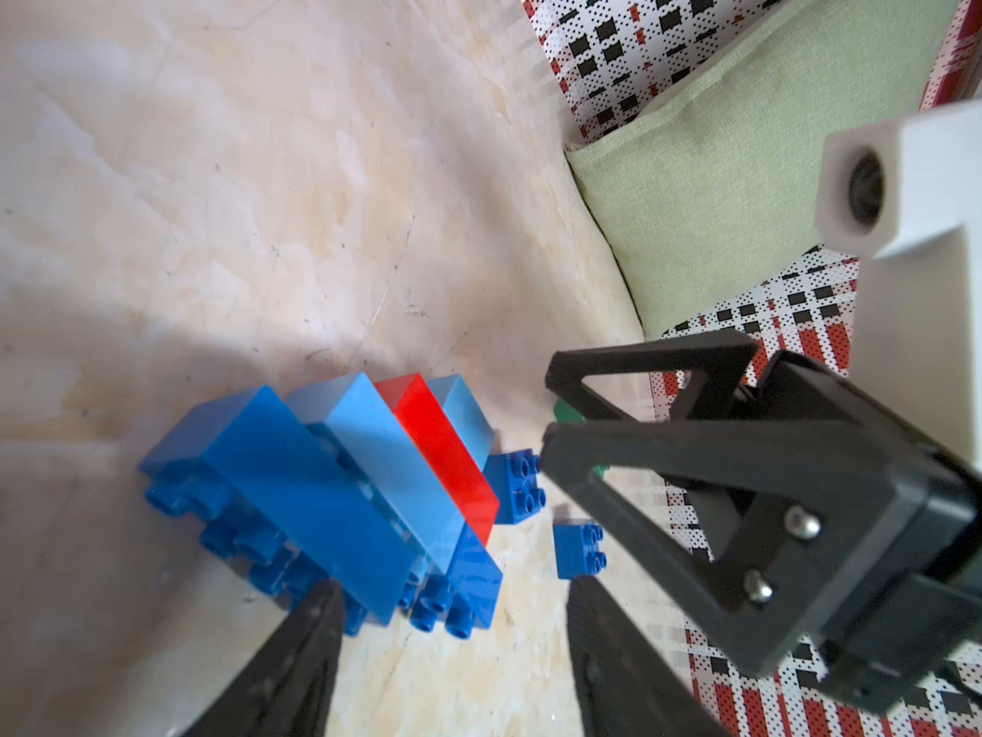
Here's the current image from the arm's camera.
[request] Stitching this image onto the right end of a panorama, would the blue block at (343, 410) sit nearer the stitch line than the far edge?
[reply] Yes
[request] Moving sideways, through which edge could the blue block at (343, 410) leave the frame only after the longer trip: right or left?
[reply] Right
